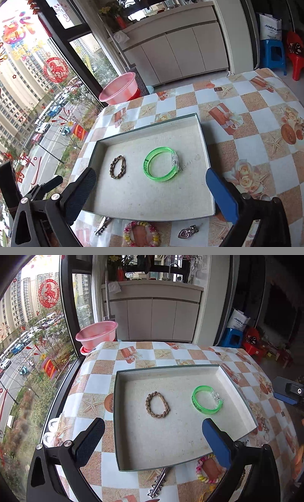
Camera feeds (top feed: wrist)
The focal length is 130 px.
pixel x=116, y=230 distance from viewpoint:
19.2 centimetres
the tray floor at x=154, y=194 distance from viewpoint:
22.1 centimetres
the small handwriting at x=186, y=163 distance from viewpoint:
23.9 centimetres
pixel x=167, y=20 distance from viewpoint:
97.1 centimetres
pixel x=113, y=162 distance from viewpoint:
31.4 centimetres
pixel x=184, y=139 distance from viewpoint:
28.2 centimetres
